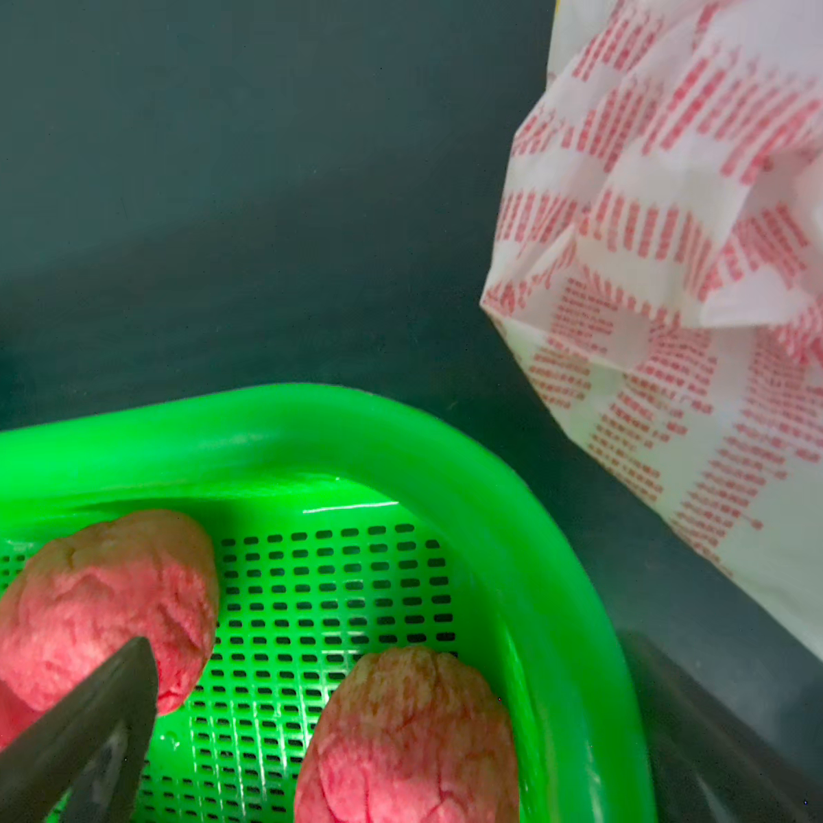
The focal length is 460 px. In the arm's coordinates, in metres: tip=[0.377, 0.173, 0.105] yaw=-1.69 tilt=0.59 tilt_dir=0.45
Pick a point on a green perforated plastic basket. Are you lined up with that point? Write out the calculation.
Green perforated plastic basket: pixel (384, 538)
Going straight down, the gripper lands at: (437, 563)
Offset right in the image ≈ -0.020 m
Offset up in the image ≈ 0.007 m
Image right, in the arm's axes = (cos(yaw), sin(yaw)) = (cos(-1.69), sin(-1.69)) = (-0.119, -0.993)
Image up, in the arm's axes = (-sin(yaw), cos(yaw)) = (0.993, -0.119)
Move = offset right × image right + offset up × image up = -0.020 × (-0.119, -0.993) + 0.007 × (0.993, -0.119) = (0.009, 0.019) m
New position = tip + move = (0.377, 0.173) + (0.009, 0.019) = (0.386, 0.192) m
Distance to move = √(0.009² + 0.019²) = 0.021 m
Lined up (within 0.02 m)? 0.021 ≥ 0.02, so no
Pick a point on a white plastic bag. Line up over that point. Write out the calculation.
White plastic bag: pixel (754, 293)
Going straight down, the gripper lands at: (437, 563)
Offset right in the image ≈ 0.073 m
Offset up in the image ≈ 0.072 m
Image right, in the arm's axes = (cos(yaw), sin(yaw)) = (cos(-1.69), sin(-1.69)) = (-0.119, -0.993)
Image up, in the arm's axes = (-sin(yaw), cos(yaw)) = (0.993, -0.119)
Move = offset right × image right + offset up × image up = 0.073 × (-0.119, -0.993) + 0.072 × (0.993, -0.119) = (0.063, -0.081) m
New position = tip + move = (0.377, 0.173) + (0.063, -0.081) = (0.440, 0.092) m
Distance to move = √(0.063² + (-0.081)²) = 0.103 m
Lined up already (within 0.02 m)? 0.103 ≥ 0.02, so no
